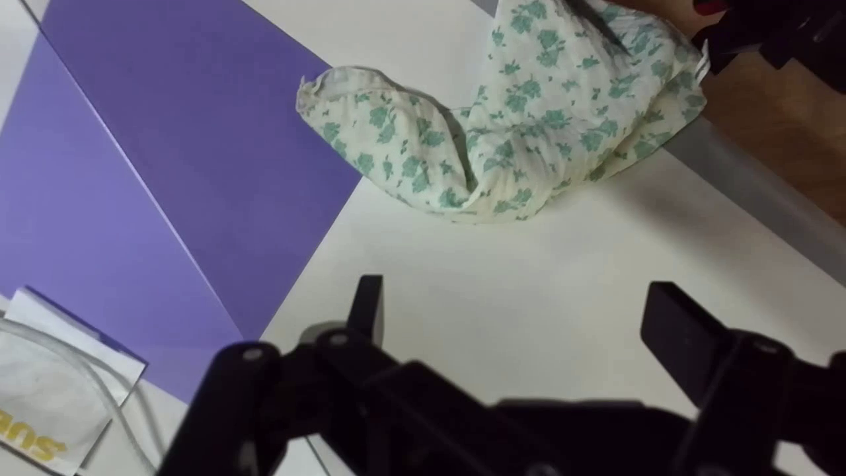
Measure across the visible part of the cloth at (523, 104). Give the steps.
True size ≈ 24.9 cm
Endpoints: (360, 171), (685, 39)
Size in the image = sqrt((685 - 360)^2 + (171 - 39)^2) = 351 px
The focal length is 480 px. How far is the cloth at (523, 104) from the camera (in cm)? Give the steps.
Distance from the camera = focal length * true size / size in the image = 480 * 24.9 / 351 = 34.1 cm
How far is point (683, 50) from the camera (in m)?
0.340
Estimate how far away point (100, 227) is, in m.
0.402
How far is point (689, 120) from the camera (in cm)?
34.5
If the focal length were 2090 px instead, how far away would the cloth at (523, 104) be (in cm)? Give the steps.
Distance from the camera = focal length * true size / size in the image = 2090 * 24.9 / 351 = 148.3 cm
